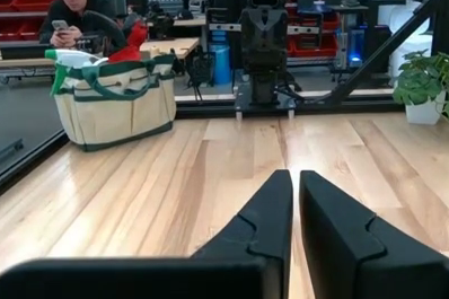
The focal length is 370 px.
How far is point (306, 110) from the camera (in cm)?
77.1
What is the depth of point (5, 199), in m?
0.48
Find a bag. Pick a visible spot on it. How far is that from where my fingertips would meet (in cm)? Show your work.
Where the fingertips would meet: pixel (297, 190), depth ≈ 11.0 cm
Bag: pixel (114, 96), depth ≈ 59.0 cm
Forward = object depth − fingertip depth = 59.0 − 11.0 = 48.0 cm
Right of the fingertips ≈ -25.2 cm
Down from the fingertips ≈ -6.7 cm
Distance = √(forward² + right² + down²) = √(48.0² + (-25.2)² + (-6.7)²) = 54.6 cm
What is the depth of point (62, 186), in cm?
50.8
